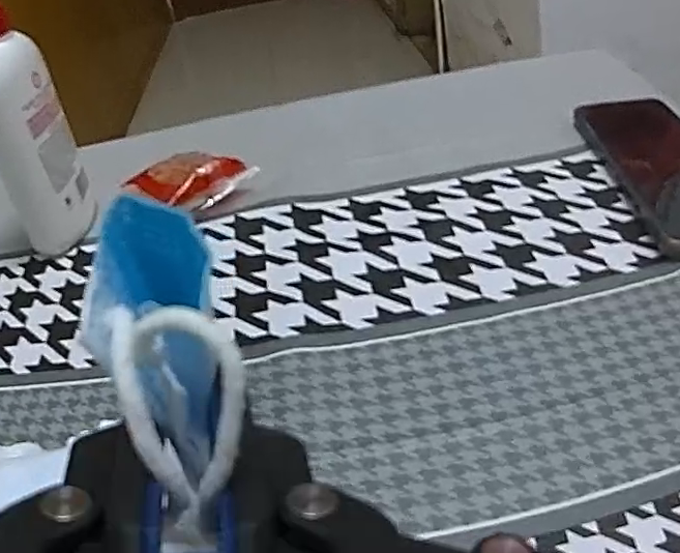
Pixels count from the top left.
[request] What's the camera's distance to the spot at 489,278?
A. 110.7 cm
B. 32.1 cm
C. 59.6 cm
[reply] B
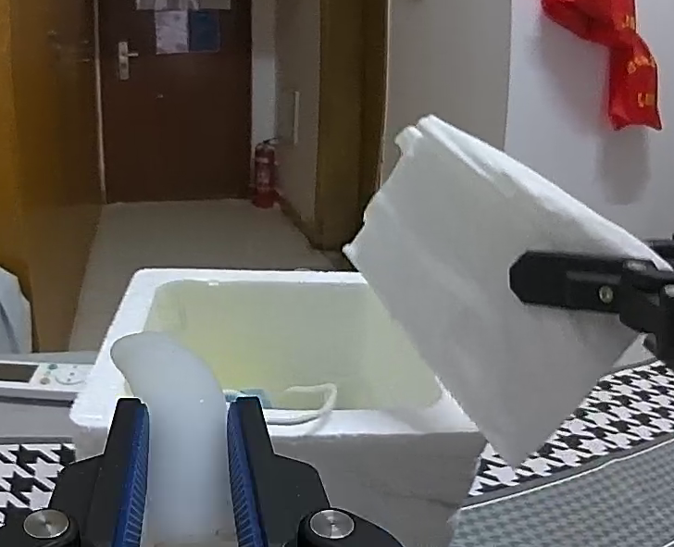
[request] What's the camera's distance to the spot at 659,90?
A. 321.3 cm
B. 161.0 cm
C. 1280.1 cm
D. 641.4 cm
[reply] B
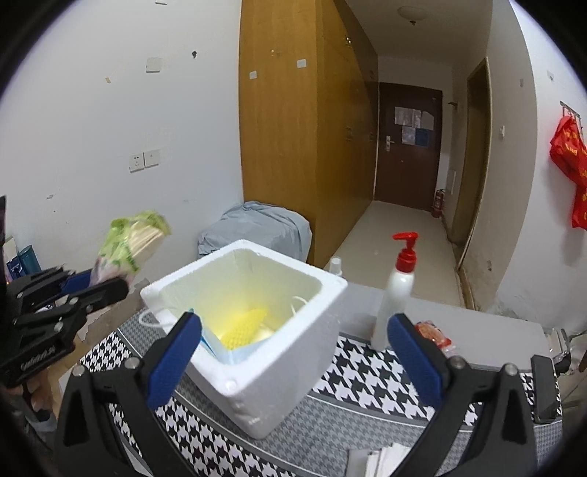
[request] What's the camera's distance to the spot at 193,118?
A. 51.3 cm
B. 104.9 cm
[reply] B
